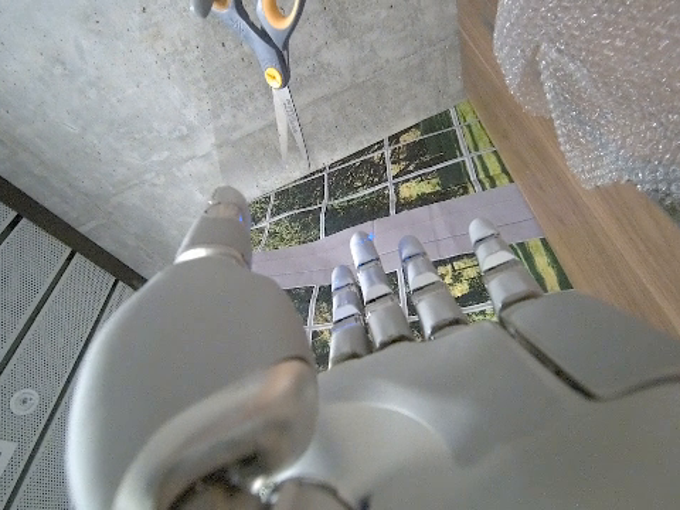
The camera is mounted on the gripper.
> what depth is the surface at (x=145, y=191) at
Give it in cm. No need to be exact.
118 cm
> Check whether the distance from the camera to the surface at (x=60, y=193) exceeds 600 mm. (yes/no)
Yes
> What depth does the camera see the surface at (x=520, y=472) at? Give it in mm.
49 mm
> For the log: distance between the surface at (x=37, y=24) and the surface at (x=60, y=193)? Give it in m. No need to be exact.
0.58 m
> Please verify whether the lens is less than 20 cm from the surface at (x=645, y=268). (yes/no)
No
